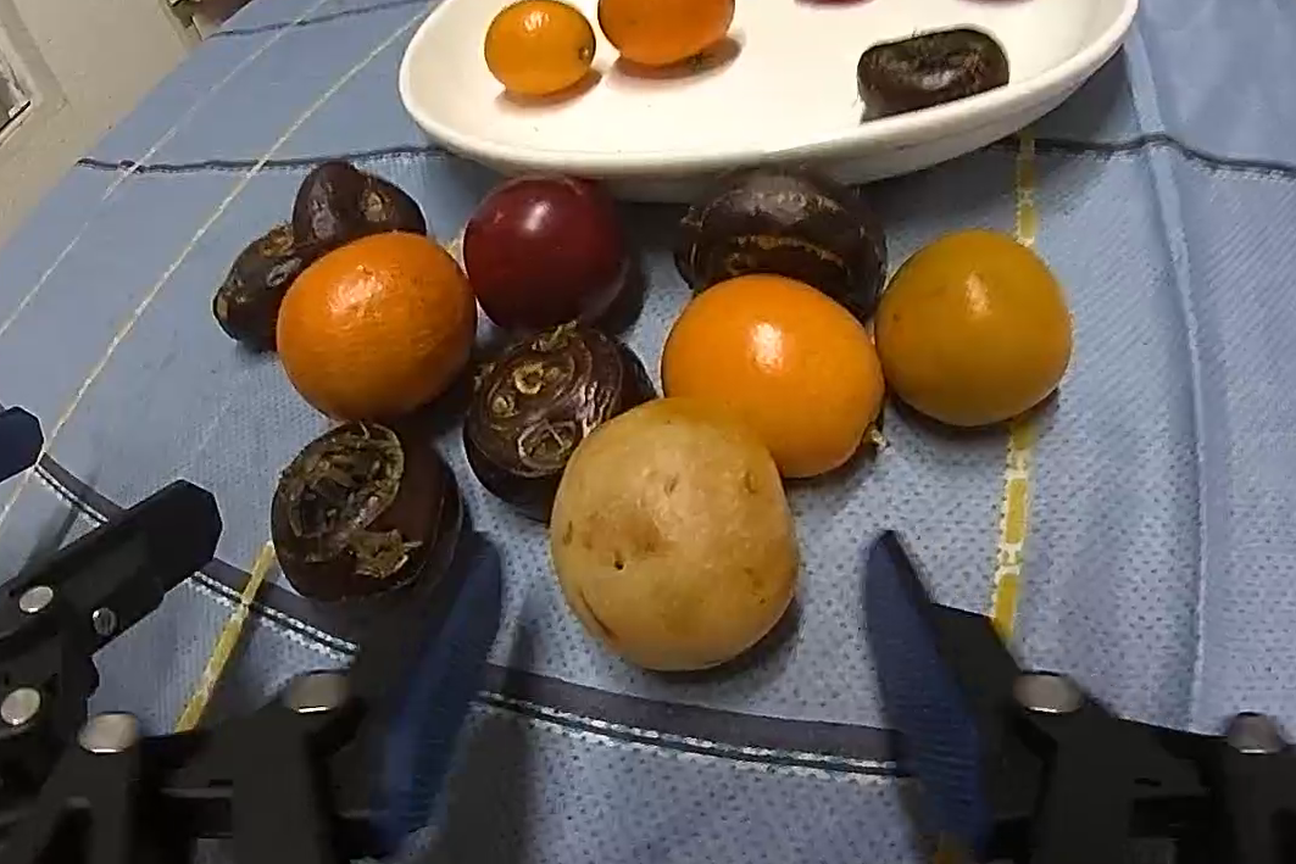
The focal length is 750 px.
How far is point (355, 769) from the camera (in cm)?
6.6
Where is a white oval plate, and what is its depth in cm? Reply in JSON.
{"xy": [779, 100], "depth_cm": 21.9}
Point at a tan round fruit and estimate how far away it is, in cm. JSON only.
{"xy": [671, 513], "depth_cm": 10.1}
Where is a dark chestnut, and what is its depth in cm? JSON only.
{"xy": [562, 380], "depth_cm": 14.1}
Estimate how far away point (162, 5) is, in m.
1.055
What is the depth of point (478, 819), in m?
0.110
